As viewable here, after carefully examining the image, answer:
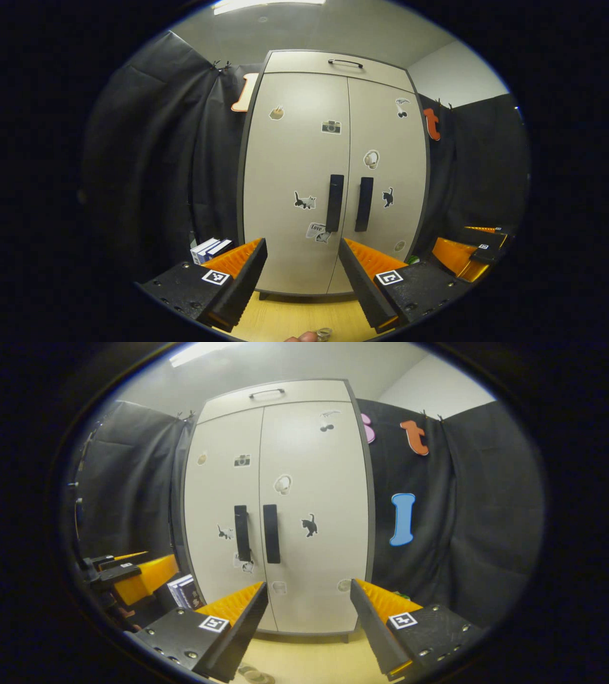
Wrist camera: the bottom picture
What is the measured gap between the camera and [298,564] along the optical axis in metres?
0.362

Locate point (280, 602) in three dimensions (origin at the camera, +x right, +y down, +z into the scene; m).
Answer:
(-0.068, 0.282, 0.375)

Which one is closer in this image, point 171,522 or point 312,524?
point 312,524

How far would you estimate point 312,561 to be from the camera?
358mm

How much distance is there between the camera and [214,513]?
1.221ft

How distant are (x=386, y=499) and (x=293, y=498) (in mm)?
535

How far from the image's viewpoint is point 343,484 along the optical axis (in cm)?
34.5

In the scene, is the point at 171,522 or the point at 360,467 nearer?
the point at 360,467

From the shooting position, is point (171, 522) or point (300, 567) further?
point (171, 522)

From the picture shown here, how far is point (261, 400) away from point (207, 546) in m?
0.512

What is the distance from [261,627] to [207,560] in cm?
33.2

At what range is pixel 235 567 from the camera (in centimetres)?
37.7

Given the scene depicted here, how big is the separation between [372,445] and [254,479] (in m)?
0.631

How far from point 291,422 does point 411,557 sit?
876mm

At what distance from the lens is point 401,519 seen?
0.686 m

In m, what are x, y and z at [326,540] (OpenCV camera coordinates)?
(0.050, 0.070, 0.353)

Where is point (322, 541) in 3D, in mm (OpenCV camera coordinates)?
(39, 72, 354)

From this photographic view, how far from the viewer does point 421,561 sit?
2.202ft

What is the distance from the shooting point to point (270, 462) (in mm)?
356

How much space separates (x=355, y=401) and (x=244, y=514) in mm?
472

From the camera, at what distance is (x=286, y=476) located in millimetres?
354
